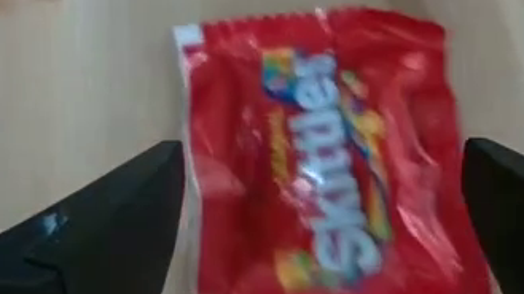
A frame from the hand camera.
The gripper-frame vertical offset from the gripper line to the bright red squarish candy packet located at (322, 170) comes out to 0.017 m down.
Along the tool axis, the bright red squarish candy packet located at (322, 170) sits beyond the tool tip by 0.027 m.
